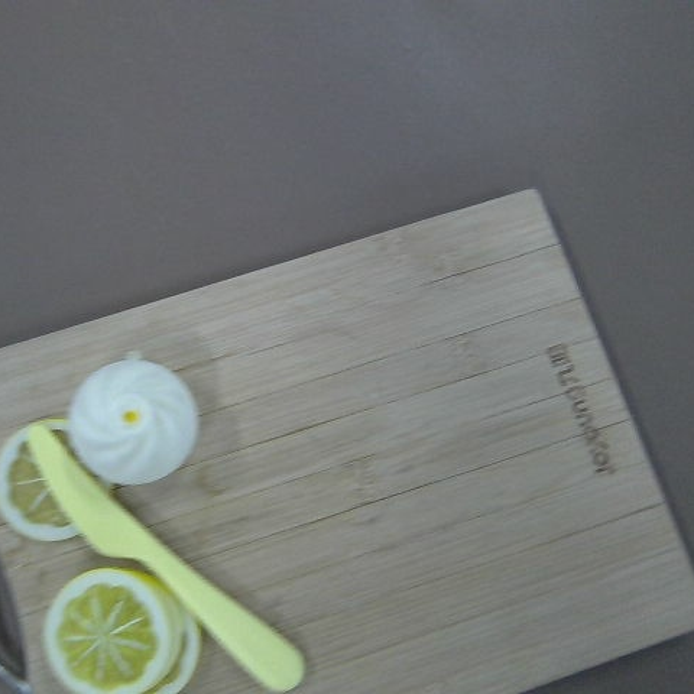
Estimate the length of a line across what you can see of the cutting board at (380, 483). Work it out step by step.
Actual span: about 31.6 cm
Opposite edges: (15, 593), (627, 409)
Span in the image = sqrt((627 - 15)^2 + (593 - 409)^2) = 639 px
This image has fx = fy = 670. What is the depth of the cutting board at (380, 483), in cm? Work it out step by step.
Distance from the camera = focal length * actual span / span in the image = 670 * 31.6 / 639 = 33.1 cm
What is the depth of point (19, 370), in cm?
33.5
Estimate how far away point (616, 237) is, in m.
0.373
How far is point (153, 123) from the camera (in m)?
0.375
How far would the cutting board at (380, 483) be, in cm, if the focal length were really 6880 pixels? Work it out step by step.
Distance from the camera = focal length * actual span / span in the image = 6880 * 31.6 / 639 = 340.2 cm
